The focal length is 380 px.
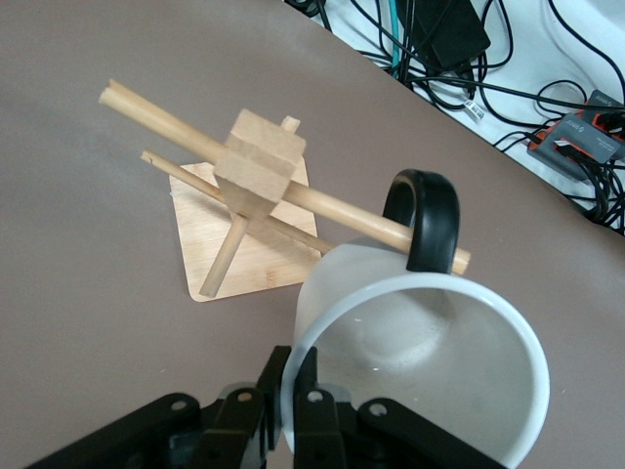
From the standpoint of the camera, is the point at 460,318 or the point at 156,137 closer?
the point at 460,318

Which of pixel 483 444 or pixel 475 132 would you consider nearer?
pixel 483 444

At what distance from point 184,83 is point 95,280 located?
25.1 cm

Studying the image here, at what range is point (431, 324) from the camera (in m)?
0.193

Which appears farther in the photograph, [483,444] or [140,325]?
[140,325]

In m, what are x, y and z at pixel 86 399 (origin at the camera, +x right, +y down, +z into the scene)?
(-0.257, 0.180, 0.420)

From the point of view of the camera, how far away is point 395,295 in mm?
195

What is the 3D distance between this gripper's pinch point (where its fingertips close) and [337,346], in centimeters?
4.4

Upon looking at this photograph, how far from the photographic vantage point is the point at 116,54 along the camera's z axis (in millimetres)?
435

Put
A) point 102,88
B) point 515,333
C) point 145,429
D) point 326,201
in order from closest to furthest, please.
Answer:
point 145,429
point 515,333
point 326,201
point 102,88

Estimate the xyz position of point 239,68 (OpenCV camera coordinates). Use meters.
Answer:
(-0.093, -0.207, 0.461)

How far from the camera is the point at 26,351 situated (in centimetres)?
41.0

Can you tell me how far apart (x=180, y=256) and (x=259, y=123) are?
0.348 m

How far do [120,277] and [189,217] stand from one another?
0.343ft

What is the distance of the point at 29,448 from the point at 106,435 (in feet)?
1.438

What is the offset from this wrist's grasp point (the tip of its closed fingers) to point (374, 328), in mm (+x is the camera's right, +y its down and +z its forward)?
(41, -15, 36)

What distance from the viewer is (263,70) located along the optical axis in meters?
0.466

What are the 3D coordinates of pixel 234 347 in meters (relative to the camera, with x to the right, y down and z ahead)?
(-0.097, 0.130, 0.452)

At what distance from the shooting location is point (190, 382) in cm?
44.2

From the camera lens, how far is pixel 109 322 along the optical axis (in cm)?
42.7

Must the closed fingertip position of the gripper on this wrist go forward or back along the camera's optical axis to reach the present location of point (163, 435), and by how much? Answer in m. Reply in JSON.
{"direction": "back", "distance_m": 0.064}

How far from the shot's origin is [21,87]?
41.6 centimetres

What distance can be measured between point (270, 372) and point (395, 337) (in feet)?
0.277

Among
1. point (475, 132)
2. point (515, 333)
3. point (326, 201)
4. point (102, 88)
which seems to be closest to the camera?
point (515, 333)

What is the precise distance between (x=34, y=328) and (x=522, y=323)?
479 mm

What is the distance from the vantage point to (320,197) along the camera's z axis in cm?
15.8

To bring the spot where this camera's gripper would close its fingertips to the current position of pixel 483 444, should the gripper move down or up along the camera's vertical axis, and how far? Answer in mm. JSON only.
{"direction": "down", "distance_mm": 19}
